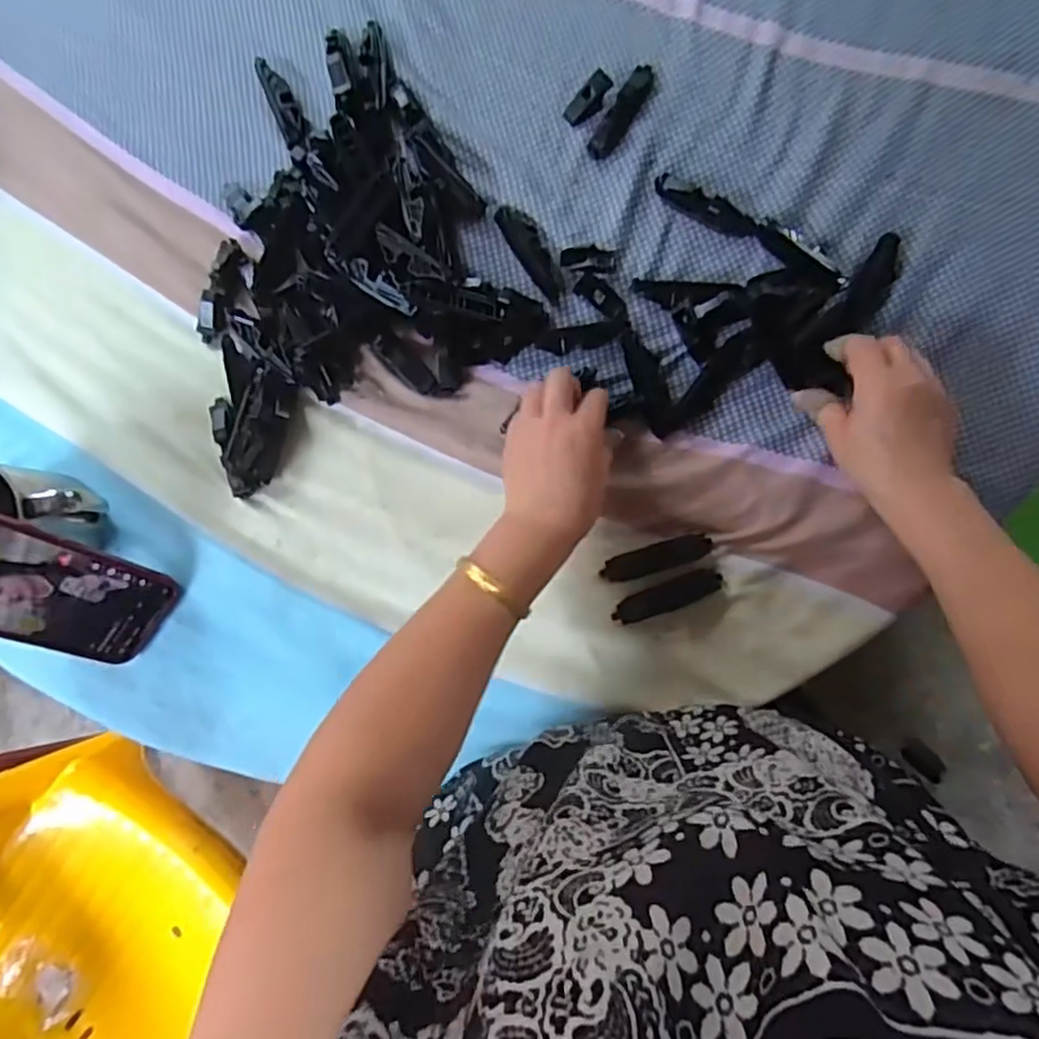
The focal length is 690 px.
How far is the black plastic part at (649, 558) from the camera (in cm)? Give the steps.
Edges: (599, 574), (711, 541)
Real span ≈ 8.6 cm
Span in the image = √((711 − 599)² + (574 − 541)²) = 117 px
Distance = focal length × real span / span in the image = 690 × 8.6 / 117 = 50.7 cm
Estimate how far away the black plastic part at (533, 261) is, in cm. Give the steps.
Edges: (500, 205), (559, 302)
Real span ≈ 8.6 cm
Span in the image = √((559 − 500)² + (302 − 205)²) = 114 px
Distance = focal length × real span / span in the image = 690 × 8.6 / 114 = 52.1 cm
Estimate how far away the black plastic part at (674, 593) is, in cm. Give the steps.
Edges: (612, 617), (721, 576)
Real span ≈ 8.6 cm
Span in the image = √((721 − 612)² + (617 − 576)²) = 116 px
Distance = focal length × real span / span in the image = 690 × 8.6 / 116 = 51.2 cm
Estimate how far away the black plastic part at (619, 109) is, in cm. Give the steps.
Edges: (651, 66), (592, 158)
Real span ≈ 8.2 cm
Span in the image = √((651 − 592)² + (158 − 66)²) = 109 px
Distance = focal length × real span / span in the image = 690 × 8.2 / 109 = 51.9 cm
